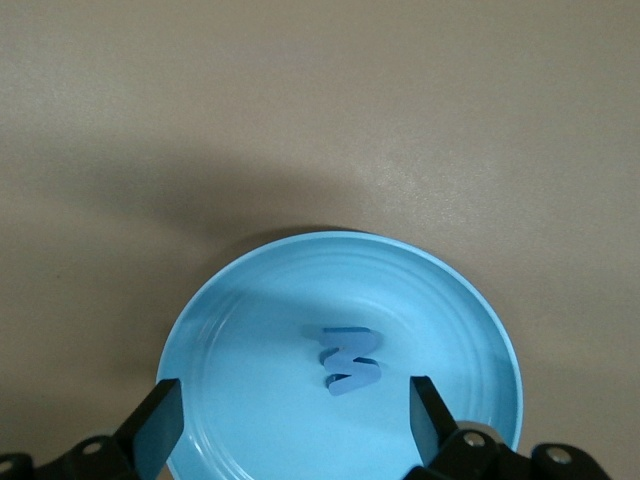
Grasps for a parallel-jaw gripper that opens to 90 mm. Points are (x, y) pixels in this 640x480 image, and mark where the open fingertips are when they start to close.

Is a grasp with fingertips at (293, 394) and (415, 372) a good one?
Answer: Yes

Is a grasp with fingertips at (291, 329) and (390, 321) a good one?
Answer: No

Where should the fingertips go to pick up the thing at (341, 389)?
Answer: [[346, 415], [351, 302]]

